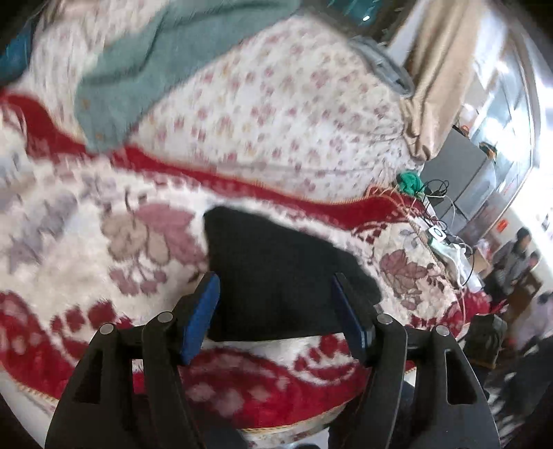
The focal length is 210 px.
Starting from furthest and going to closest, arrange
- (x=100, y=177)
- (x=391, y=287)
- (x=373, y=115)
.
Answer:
1. (x=373, y=115)
2. (x=391, y=287)
3. (x=100, y=177)

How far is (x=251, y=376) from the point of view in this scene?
7.05 inches

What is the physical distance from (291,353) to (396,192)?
0.682m

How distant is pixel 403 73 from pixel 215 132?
767 mm

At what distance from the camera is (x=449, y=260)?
0.429m

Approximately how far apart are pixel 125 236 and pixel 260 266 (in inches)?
6.88

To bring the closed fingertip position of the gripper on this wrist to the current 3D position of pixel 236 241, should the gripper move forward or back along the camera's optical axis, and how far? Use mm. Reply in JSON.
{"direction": "forward", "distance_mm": 105}

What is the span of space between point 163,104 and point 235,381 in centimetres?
55.6

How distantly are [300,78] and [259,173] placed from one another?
0.313 m

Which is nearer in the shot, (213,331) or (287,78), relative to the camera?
(213,331)

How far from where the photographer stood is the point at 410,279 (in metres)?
0.431

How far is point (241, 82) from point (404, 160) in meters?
0.682

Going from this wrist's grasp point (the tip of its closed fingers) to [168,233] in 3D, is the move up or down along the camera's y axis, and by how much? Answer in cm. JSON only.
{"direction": "up", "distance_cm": 2.5}

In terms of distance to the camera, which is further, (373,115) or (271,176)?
(373,115)

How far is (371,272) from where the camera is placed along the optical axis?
430mm

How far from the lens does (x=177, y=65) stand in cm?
37.7

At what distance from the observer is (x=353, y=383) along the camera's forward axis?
0.222m

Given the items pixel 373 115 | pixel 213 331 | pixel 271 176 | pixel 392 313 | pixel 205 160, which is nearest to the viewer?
pixel 213 331

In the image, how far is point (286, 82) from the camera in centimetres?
50.2

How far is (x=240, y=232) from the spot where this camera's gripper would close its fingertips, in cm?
12.5

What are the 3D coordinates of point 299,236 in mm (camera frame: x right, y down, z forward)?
(34, 15, 285)

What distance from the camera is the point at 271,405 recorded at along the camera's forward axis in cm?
16.6

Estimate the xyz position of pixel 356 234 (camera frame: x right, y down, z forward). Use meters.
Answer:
(0.238, 0.025, 0.585)

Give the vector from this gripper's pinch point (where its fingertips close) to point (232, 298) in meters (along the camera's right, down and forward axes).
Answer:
(-0.038, 0.034, 0.060)

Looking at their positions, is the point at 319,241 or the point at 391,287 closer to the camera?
the point at 319,241

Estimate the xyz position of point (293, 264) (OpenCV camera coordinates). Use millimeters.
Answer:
(23, 44, 245)

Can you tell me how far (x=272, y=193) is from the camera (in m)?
0.534
